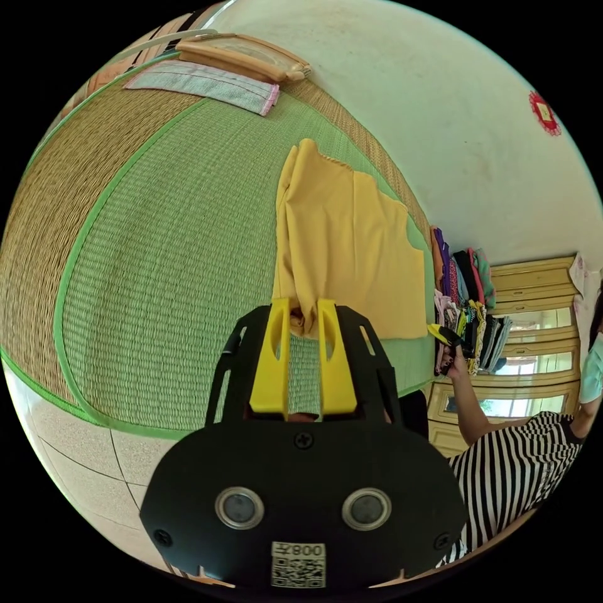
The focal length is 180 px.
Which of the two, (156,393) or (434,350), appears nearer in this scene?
(156,393)

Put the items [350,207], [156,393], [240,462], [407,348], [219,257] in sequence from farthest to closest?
[407,348], [350,207], [219,257], [156,393], [240,462]

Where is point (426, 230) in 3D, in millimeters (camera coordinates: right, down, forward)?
(942, -602, 1088)

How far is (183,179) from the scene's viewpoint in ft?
0.604

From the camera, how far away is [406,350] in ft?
1.979

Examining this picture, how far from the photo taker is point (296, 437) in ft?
0.161

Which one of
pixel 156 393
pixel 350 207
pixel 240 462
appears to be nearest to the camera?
pixel 240 462

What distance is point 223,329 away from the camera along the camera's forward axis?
22.3cm

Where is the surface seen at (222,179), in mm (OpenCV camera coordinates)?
(-134, -213, 226)

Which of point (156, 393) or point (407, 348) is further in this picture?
point (407, 348)

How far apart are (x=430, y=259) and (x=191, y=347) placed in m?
1.413

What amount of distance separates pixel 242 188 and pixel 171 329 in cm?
24.7

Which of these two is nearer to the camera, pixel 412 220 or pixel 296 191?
pixel 296 191

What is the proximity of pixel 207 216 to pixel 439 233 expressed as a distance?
1.617 m

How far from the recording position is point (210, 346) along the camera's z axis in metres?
0.209

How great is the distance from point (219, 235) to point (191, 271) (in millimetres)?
68

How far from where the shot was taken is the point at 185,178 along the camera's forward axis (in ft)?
0.612

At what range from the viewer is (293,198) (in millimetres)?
287

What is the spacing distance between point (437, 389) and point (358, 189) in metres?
2.320

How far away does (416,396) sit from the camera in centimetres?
67.6

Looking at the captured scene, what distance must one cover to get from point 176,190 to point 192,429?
33.1 centimetres

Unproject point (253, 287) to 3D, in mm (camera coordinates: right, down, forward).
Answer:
(-76, -32, 256)

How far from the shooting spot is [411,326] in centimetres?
60.7
